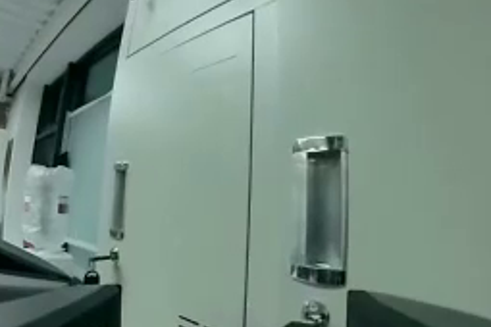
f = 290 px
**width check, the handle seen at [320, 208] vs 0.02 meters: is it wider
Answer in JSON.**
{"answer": true}

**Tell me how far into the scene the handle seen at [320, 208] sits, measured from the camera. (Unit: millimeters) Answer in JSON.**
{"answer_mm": 206}

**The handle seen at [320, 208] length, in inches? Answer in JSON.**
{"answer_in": 4.3}

